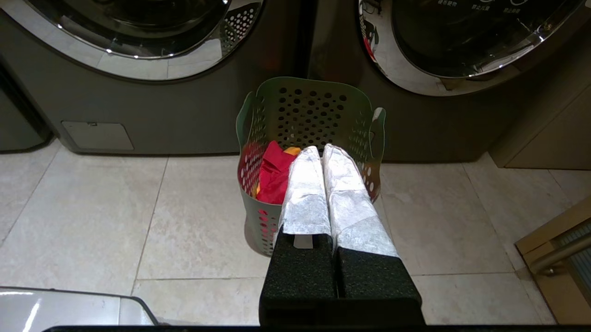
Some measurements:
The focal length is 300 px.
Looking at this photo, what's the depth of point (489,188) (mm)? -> 1020 mm
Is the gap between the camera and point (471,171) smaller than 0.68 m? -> nope
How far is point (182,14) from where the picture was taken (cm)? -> 67.9 cm
